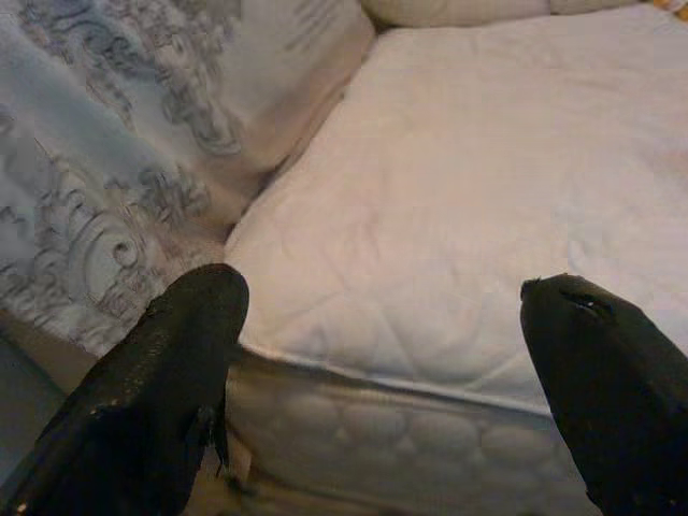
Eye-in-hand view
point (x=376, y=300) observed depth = 406 mm.
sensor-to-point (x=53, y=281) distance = 299 mm.
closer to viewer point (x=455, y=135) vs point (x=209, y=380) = Point (x=209, y=380).
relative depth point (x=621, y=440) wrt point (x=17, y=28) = -246 mm.
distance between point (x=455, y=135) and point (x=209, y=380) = 625 mm.
